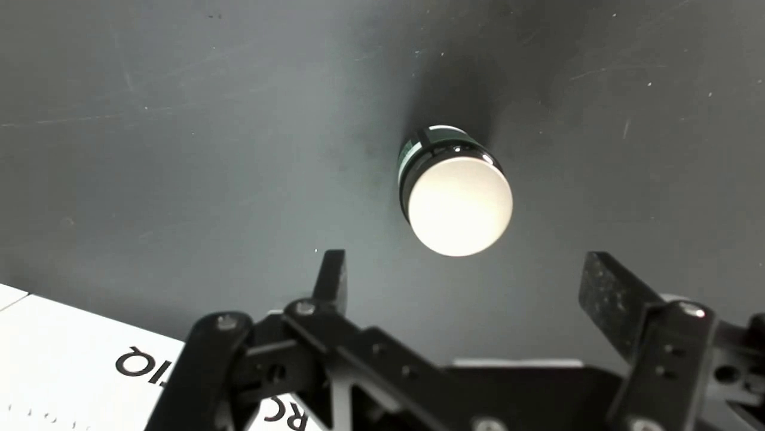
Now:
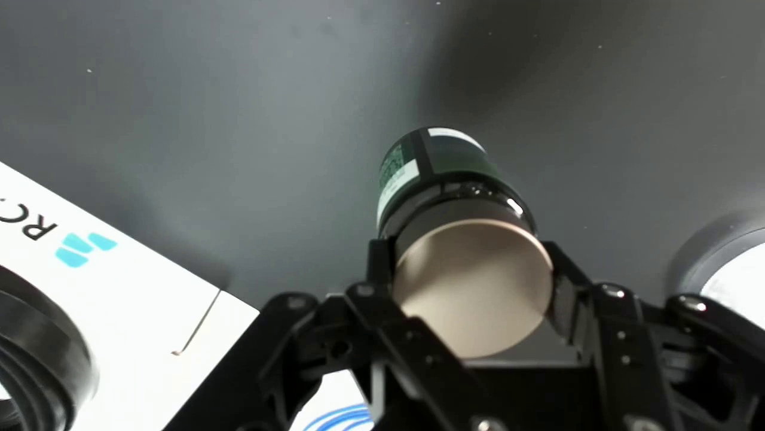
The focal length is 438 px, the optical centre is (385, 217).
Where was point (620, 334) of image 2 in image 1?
on the gripper
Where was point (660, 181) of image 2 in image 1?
out of view
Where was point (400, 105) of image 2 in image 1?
[628, 191]
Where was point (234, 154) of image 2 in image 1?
[463, 288]
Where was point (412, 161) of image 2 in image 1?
moved
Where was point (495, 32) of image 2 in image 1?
[716, 91]
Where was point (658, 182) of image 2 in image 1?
out of view
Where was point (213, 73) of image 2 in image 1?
hidden
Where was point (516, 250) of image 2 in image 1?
moved
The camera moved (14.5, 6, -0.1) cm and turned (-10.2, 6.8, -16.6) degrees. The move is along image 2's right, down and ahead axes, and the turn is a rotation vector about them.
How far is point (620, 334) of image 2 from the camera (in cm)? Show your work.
Same point in image 1: it moves with the camera, so can't triangulate
Depth ≈ 9.7 cm
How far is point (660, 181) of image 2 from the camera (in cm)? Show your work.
Same point in image 1: out of view, so can't triangulate
Depth ≈ 39.0 cm
